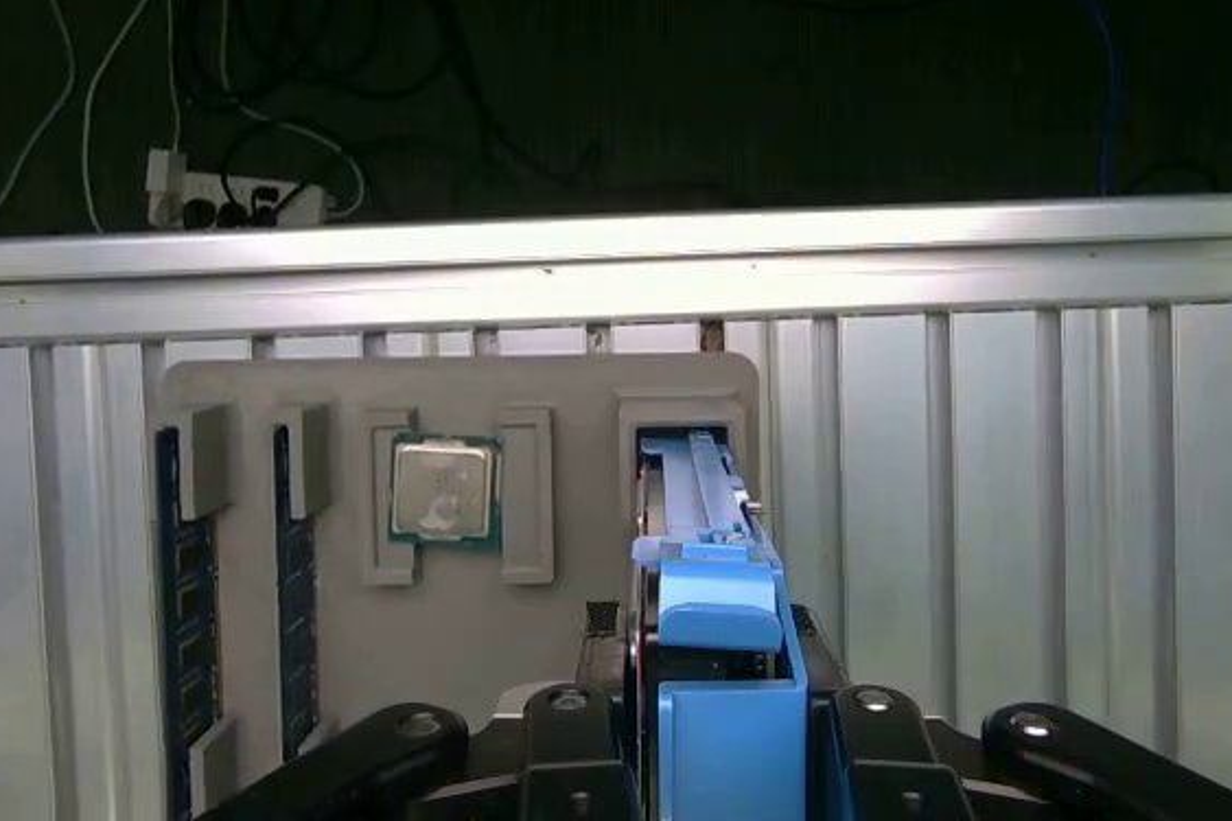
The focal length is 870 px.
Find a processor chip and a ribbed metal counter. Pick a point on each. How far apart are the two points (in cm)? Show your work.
Processor chip: pixel (440, 489), depth ≈ 28.8 cm
Ribbed metal counter: pixel (1051, 495), depth ≈ 30.8 cm
Offset across the image ≈ 21.3 cm
Depth offset = 30.8 - 28.8 = 2.0 cm
Straight-line distance = sqrt(offset across the image^2 + depth offset^2) = sqrt(21.3^2 + 2.0^2) = 21.4 cm
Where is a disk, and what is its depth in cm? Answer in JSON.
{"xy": [723, 714], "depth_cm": 11.5}
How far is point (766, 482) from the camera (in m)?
0.305
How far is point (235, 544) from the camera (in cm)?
29.9
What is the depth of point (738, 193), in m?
1.128
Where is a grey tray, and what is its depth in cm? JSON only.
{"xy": [550, 395], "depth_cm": 29.9}
